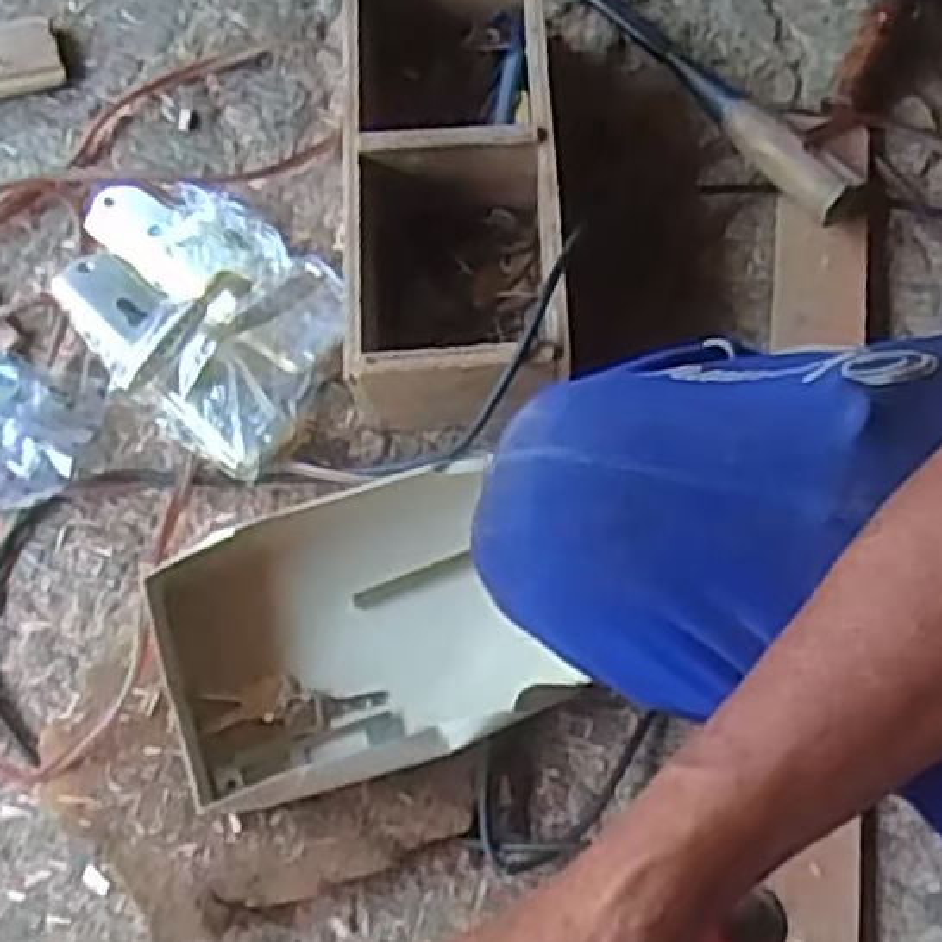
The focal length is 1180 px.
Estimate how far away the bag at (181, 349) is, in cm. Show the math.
Opposite edges: (81, 221), (319, 393)
Actual span ≈ 18.4 cm
Span in pixels = √((319 − 81)² + (393 − 221)²) = 294 px
Depth = focal length × actual span / span in pixels = 1180 × 18.4 / 294 = 73.9 cm
